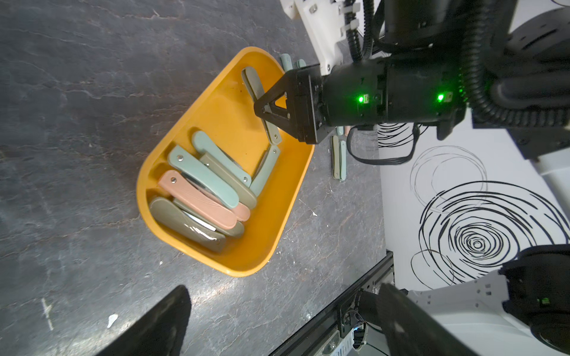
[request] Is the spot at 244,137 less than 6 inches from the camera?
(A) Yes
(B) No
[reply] B
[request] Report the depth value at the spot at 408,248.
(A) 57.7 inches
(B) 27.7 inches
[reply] B
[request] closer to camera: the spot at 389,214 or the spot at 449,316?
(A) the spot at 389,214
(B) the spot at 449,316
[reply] B
